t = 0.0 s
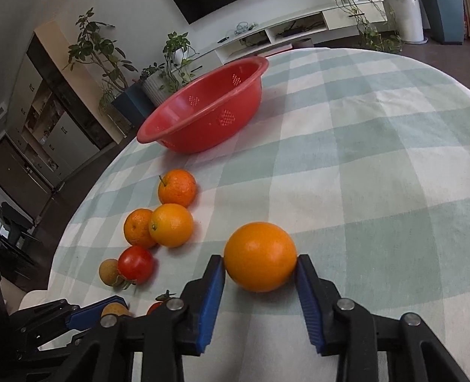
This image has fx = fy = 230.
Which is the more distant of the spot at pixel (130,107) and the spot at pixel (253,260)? The spot at pixel (130,107)
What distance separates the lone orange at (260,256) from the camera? 4 in
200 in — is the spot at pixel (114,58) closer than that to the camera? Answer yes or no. Yes
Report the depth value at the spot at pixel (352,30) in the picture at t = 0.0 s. 60 in
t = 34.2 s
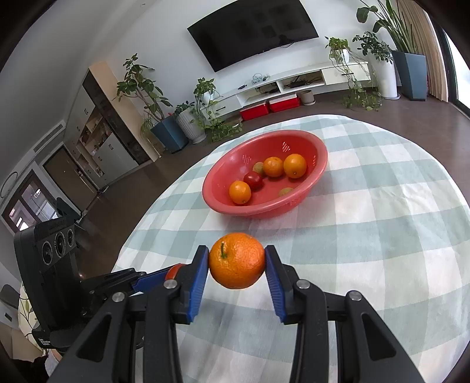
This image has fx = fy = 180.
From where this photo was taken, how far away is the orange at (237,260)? 4 in
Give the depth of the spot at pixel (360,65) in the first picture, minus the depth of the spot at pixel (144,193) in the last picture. -74 in
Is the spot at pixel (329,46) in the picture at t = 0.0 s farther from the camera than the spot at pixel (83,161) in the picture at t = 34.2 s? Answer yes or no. No
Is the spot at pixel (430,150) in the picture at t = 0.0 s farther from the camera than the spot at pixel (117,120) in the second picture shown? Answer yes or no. No
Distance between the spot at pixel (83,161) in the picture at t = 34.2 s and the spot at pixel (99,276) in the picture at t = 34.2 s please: 221 in
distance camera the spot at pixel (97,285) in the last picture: 5 in
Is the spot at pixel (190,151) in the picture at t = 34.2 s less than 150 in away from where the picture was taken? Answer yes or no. Yes
